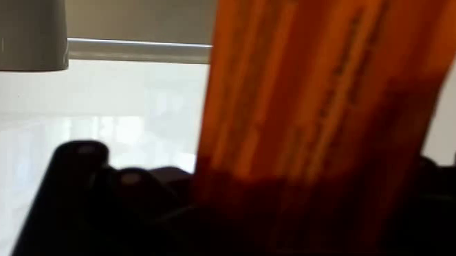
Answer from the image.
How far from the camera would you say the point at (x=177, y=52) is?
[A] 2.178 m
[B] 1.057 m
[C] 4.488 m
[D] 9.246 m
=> B
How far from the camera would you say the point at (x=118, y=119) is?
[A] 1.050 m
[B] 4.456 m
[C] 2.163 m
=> A
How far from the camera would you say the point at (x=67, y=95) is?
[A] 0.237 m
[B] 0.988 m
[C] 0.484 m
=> B
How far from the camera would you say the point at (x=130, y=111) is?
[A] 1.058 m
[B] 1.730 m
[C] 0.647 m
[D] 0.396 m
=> A
